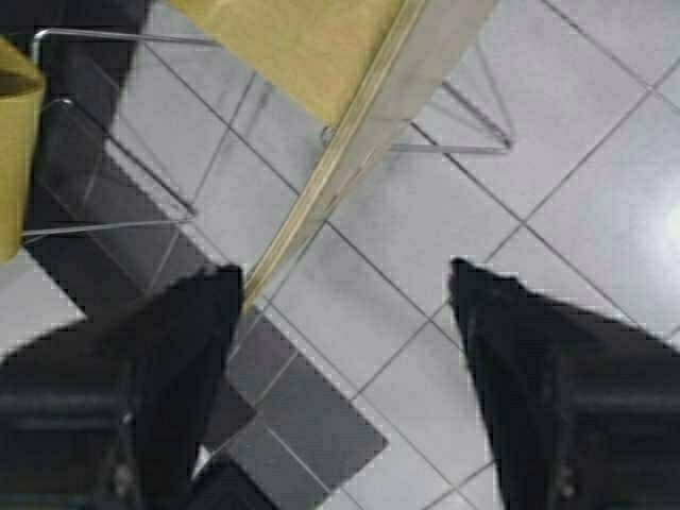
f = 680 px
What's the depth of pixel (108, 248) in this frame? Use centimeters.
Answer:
163.2 cm
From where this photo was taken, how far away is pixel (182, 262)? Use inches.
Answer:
59.9 in
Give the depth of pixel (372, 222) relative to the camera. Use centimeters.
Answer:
129.5 cm
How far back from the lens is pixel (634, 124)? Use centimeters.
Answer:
99.6 cm
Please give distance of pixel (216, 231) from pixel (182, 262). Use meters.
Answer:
0.145 m
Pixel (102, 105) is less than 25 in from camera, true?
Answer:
nope
